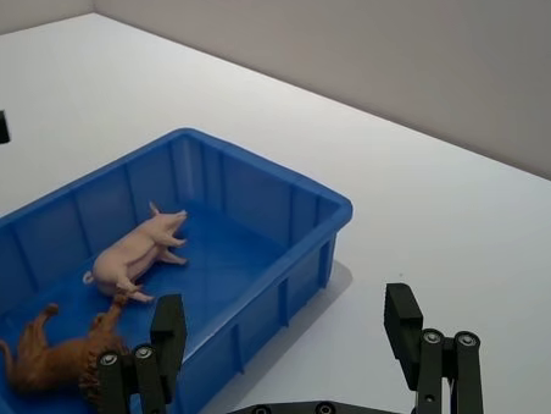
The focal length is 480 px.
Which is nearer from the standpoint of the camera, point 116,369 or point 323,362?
point 116,369

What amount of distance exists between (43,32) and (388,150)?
0.653m

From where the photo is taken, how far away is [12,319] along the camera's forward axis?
33.4 centimetres

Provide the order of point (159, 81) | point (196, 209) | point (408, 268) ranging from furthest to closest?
1. point (159, 81)
2. point (196, 209)
3. point (408, 268)

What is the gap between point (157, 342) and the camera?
15.9cm

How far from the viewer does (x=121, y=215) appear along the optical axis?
0.390 m

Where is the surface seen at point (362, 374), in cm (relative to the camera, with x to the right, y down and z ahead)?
(5.6, 10.8, 31.6)

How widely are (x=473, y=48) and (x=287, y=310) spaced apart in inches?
13.38

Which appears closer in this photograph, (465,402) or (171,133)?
(465,402)

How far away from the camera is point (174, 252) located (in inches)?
15.47

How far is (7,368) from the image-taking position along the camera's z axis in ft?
0.974

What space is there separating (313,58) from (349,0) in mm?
93

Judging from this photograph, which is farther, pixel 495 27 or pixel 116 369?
pixel 495 27

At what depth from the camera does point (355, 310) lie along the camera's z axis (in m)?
0.355

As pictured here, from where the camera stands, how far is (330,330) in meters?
0.341

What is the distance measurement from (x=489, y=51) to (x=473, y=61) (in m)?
0.019

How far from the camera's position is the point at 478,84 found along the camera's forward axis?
1.633 ft

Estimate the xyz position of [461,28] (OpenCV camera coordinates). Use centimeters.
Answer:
(19.0, -18.2, 48.1)

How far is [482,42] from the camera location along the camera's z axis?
1.554 feet

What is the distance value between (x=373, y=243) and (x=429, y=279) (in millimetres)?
55

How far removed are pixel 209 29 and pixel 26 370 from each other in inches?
22.66

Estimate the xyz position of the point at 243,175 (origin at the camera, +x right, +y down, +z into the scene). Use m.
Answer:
(-0.026, -0.026, 0.390)

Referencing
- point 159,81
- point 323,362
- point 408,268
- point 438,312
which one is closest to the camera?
point 323,362
